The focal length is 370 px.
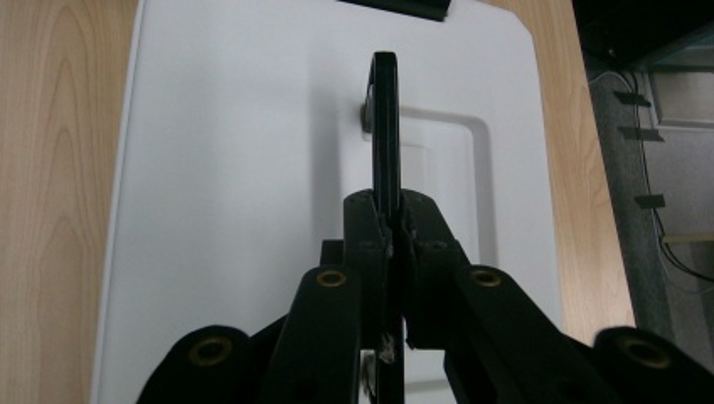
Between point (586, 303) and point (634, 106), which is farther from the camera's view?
point (634, 106)

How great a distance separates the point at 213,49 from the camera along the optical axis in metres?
0.14

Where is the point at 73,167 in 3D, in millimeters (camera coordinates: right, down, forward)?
(-185, -22, 238)

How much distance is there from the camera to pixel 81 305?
0.23m

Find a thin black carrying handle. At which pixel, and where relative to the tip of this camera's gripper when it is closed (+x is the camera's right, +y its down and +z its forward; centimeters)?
(384,118), offset (-0.1, -2.9, -1.2)

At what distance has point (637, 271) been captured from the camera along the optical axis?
1183 millimetres

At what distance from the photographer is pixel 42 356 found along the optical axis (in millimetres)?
217

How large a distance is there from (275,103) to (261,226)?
0.05 meters

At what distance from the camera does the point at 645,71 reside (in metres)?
1.34

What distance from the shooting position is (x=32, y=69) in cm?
24.0

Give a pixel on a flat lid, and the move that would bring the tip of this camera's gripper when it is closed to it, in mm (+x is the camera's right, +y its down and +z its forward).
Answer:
(236, 169), offset (-54, -19, 26)

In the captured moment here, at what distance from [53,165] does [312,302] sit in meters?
0.26

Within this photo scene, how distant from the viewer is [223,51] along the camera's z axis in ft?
0.46

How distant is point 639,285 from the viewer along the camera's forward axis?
117.4 centimetres

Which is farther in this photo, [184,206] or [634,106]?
[634,106]

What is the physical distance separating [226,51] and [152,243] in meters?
0.08

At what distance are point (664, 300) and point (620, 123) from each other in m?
0.61

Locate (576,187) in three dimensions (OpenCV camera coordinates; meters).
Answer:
(0.217, -0.014, 0.359)

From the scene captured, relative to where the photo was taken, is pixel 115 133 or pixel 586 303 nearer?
pixel 115 133
